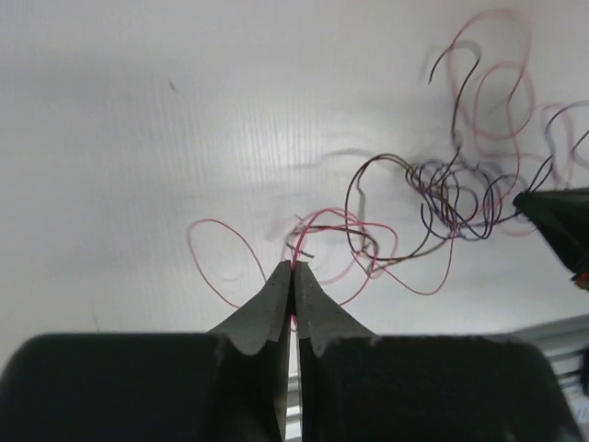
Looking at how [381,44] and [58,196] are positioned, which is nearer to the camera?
[58,196]

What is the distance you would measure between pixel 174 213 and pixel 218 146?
0.064 metres

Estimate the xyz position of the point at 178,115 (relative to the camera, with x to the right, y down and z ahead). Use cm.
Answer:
(-9.1, -8.5, 27.5)

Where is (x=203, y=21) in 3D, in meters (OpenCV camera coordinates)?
(-0.068, -0.151, 0.264)

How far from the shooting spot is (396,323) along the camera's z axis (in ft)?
1.228

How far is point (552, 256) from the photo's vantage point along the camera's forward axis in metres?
0.403

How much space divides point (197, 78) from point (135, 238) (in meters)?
0.134

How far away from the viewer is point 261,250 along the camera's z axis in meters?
0.318

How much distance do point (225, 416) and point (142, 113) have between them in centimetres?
27.8

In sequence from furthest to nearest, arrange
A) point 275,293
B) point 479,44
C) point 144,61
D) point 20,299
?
1. point 479,44
2. point 20,299
3. point 144,61
4. point 275,293

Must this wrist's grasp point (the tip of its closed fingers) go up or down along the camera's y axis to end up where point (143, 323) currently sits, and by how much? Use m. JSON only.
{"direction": "down", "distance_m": 0.066}

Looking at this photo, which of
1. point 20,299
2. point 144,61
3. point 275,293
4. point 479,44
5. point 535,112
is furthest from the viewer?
point 535,112

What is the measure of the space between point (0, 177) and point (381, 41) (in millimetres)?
310

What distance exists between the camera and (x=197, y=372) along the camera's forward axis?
3.2cm

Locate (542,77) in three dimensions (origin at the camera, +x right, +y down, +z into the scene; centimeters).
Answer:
(23.6, -14.3, 34.2)

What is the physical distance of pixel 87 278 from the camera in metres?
0.290

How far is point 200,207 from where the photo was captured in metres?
0.296

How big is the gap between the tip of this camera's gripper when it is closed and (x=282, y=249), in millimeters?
174

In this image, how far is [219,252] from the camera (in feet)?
1.018

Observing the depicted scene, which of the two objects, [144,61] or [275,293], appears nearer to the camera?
[275,293]

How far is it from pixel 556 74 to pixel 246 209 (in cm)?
32.5

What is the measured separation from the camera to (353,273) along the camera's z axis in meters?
0.347

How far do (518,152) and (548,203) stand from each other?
0.241 feet

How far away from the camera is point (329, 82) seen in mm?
296

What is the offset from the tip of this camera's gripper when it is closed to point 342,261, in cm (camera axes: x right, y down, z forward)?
(4.5, 1.6, 19.1)

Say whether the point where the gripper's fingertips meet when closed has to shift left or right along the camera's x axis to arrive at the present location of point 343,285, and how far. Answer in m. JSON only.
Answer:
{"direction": "right", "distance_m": 0.047}

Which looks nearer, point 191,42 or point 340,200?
point 191,42
